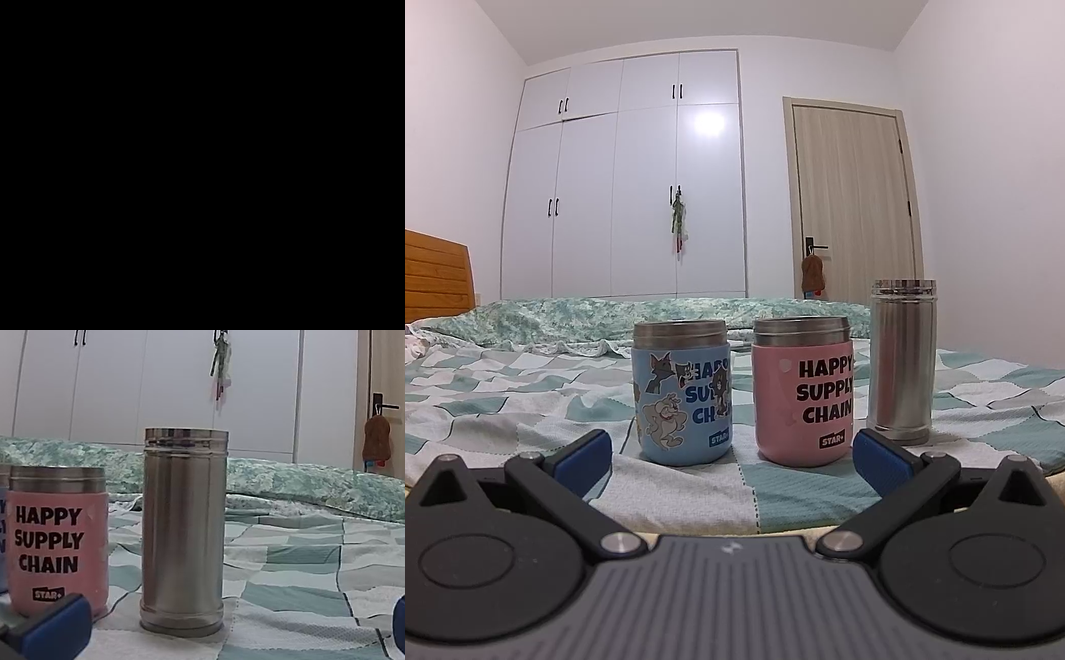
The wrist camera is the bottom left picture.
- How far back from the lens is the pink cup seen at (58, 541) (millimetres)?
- 314 mm.
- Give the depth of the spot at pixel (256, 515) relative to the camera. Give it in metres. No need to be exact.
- Roughly 1.10 m from the viewpoint.
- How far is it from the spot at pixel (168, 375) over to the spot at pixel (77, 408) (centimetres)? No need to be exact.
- Approximately 59 cm.
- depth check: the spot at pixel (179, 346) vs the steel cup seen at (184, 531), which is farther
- Farther: the spot at pixel (179, 346)
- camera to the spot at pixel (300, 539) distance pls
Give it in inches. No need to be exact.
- Maybe 32 in.
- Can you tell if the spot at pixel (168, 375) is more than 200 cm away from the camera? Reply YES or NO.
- YES.
